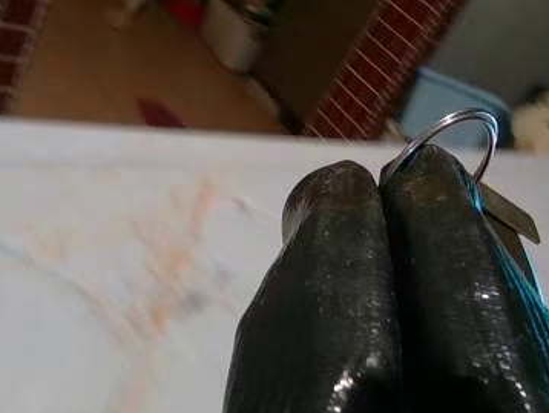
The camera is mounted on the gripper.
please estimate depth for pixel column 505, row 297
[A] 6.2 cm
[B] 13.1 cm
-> A
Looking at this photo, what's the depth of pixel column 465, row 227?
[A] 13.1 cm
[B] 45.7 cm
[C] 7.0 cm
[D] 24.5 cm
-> C
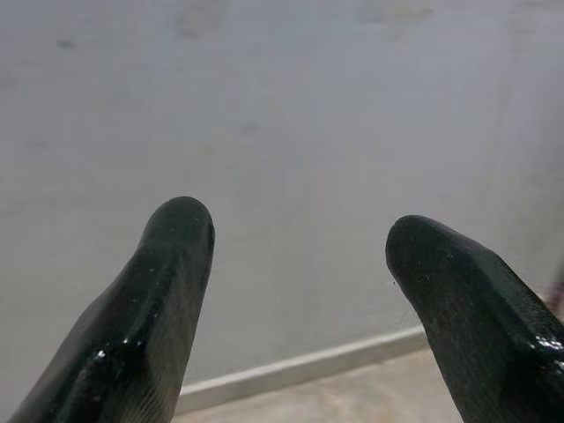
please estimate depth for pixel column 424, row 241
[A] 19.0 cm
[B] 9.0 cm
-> B
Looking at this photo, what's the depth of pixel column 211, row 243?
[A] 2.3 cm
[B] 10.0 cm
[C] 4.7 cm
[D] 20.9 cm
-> B
